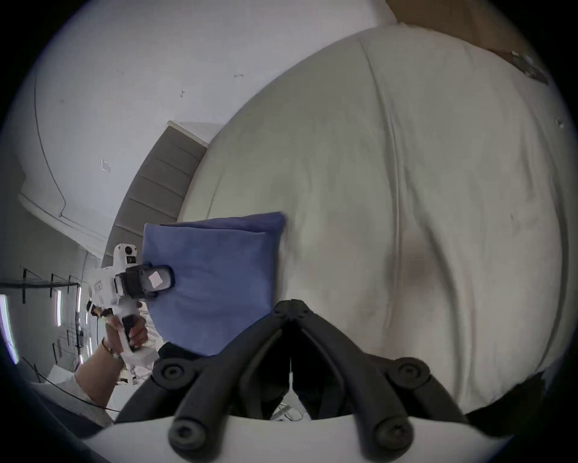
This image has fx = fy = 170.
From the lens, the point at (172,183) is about 868 mm away.
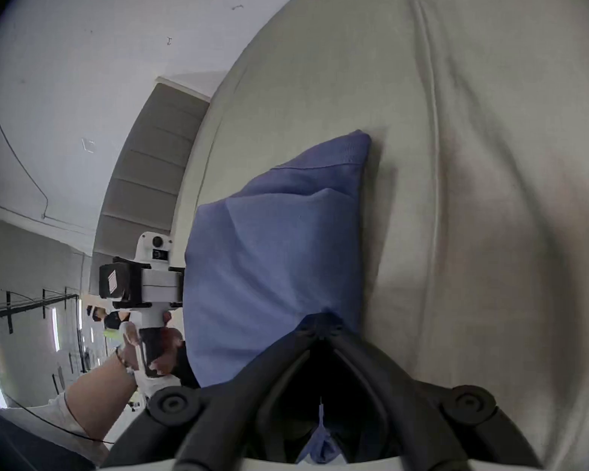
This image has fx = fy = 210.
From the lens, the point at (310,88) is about 190 mm away.
